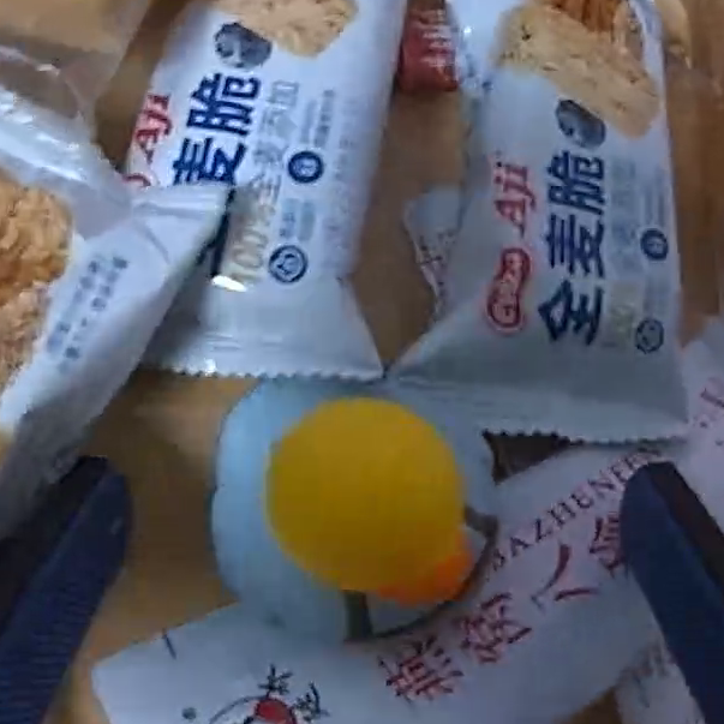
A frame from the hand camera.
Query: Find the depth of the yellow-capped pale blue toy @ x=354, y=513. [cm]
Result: Relative to the camera, the yellow-capped pale blue toy @ x=354, y=513 sits at a depth of 9.6 cm.
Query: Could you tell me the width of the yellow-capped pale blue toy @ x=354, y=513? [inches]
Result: The true width of the yellow-capped pale blue toy @ x=354, y=513 is 1.7 in.
